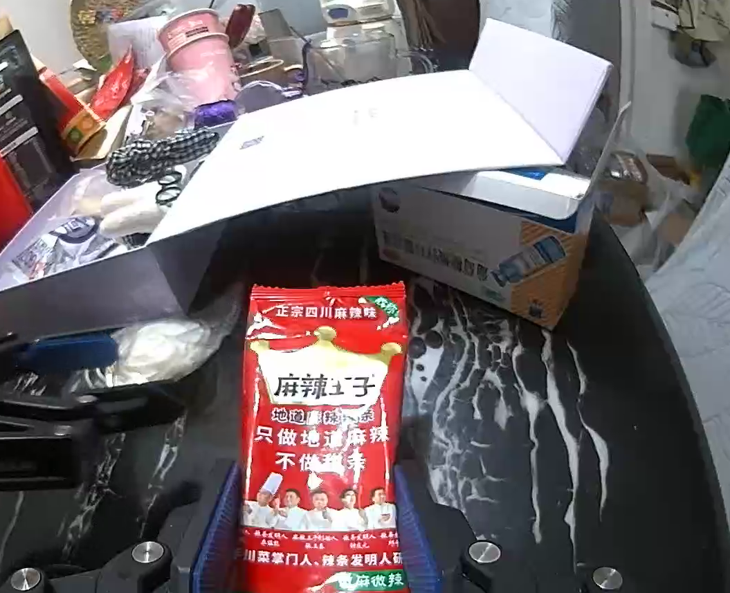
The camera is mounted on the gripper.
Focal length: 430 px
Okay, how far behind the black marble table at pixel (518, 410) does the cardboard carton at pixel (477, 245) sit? It's 3.3 centimetres deeper.
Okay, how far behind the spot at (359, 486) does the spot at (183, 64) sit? It's 32.5 centimetres deeper.
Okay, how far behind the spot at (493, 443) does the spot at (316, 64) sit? It's 22.1 centimetres deeper.
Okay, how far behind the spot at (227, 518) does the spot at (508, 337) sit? It's 12.5 centimetres deeper.
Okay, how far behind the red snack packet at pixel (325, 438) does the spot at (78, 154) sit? It's 30.3 centimetres deeper.
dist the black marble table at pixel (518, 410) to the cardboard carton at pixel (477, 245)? About 8.4 centimetres, straight-line.
